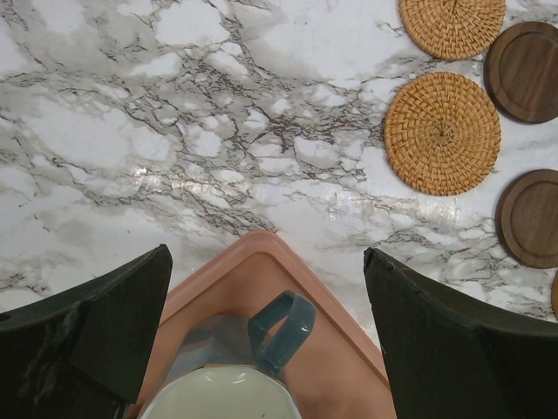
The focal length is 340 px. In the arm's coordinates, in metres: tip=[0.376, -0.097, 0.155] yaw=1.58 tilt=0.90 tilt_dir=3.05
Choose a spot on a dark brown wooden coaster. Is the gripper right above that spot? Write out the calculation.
Dark brown wooden coaster: pixel (521, 57)
Where the gripper would land: (256, 242)
Gap right in the image ~ 0.237 m
Gap up in the image ~ 0.159 m
Image right, in the arm's axes = (cos(yaw), sin(yaw)) = (cos(1.58), sin(1.58)) = (-0.009, 1.000)
Image up, in the arm's axes = (-sin(yaw), cos(yaw)) = (-1.000, -0.009)
Move = gap right * image right + gap up * image up = 0.237 * (-0.009, 1.000) + 0.159 * (-1.000, -0.009) = (-0.161, 0.236) m
Goal = tip + move = (0.376, -0.097) + (-0.161, 0.236) = (0.215, 0.139) m
Length of the move = sqrt((-0.161)**2 + 0.236**2) = 0.286 m
Lined up (within 0.02 m)? 0.286 >= 0.02, so no
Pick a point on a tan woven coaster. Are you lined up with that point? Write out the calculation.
Tan woven coaster: pixel (442, 134)
Where the gripper would land: (256, 242)
Gap right in the image ~ 0.164 m
Gap up in the image ~ 0.089 m
Image right, in the arm's axes = (cos(yaw), sin(yaw)) = (cos(1.58), sin(1.58)) = (-0.009, 1.000)
Image up, in the arm's axes = (-sin(yaw), cos(yaw)) = (-1.000, -0.009)
Move = gap right * image right + gap up * image up = 0.164 * (-0.009, 1.000) + 0.089 * (-1.000, -0.009) = (-0.090, 0.163) m
Goal = tip + move = (0.376, -0.097) + (-0.090, 0.163) = (0.286, 0.066) m
Length of the move = sqrt((-0.090)**2 + 0.163**2) = 0.186 m
Lined up (within 0.02 m)? 0.186 >= 0.02, so no
